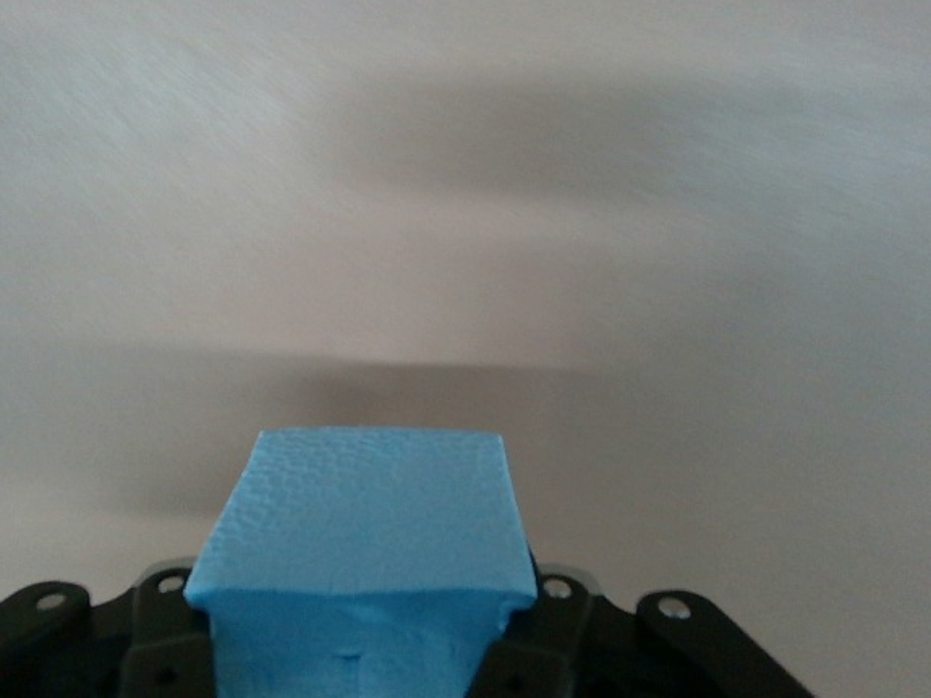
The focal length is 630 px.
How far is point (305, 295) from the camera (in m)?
0.193
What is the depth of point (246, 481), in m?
0.127
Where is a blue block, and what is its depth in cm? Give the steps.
Pixel: (365, 567)
Edge pixels: (196, 562), (530, 562)
Size in pixels = 530 - 196 = 334 px
Physical size: about 5.8 cm
Distance from the camera = focal length * physical size / size in pixels = 630 * 5.8 / 334 = 10.9 cm
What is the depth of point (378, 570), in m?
0.104
